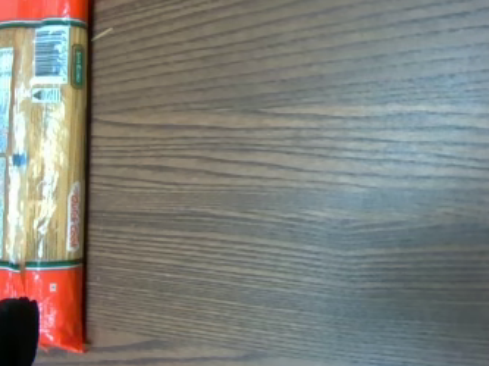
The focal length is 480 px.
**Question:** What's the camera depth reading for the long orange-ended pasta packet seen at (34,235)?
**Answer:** Depth: 35 cm.

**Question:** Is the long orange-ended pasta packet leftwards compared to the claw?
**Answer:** yes

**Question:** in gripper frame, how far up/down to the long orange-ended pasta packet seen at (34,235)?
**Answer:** Move the gripper 13 cm down.

